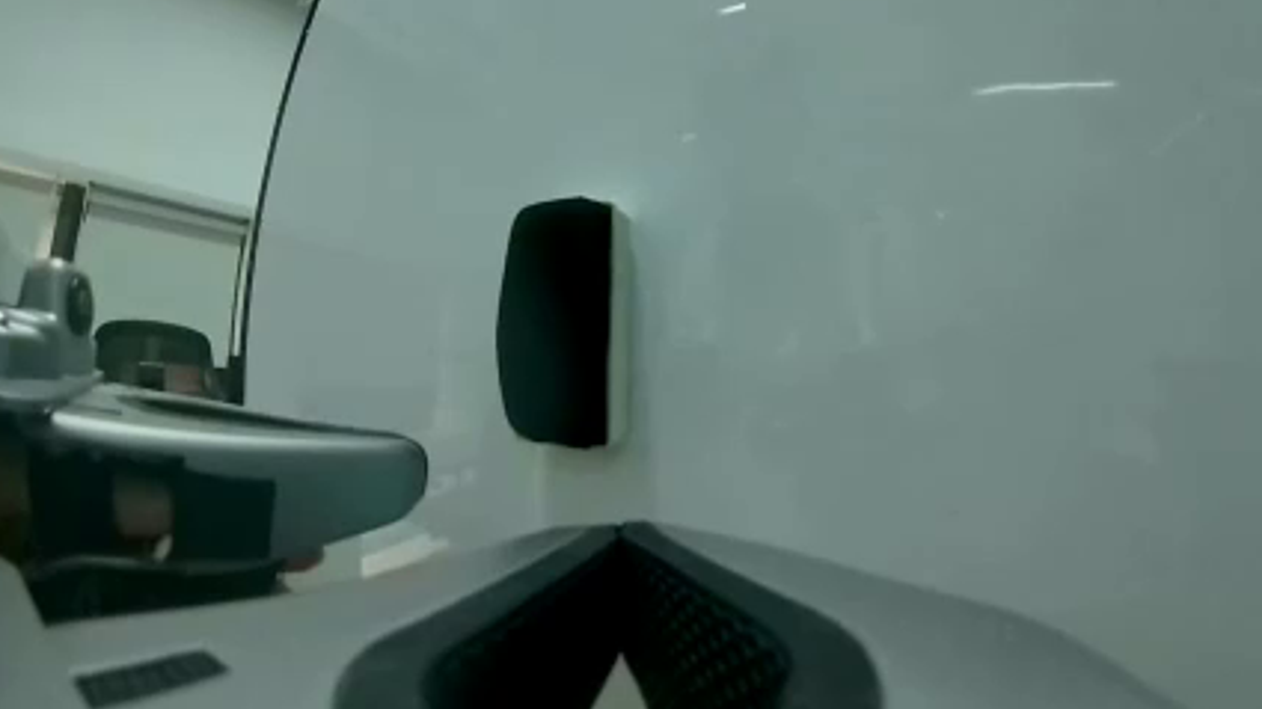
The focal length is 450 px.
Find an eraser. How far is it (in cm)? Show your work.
Position in the image: (559, 321)
Endpoints: (562, 203), (562, 446)
Size in the image = 446 − 203 = 243 px
Real size ≈ 10.6 cm
Distance from the camera = focal length × real size / size in the image = 450 × 10.6 / 243 = 19.6 cm
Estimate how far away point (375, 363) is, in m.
0.30
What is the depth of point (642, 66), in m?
0.22
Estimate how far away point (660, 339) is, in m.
0.19
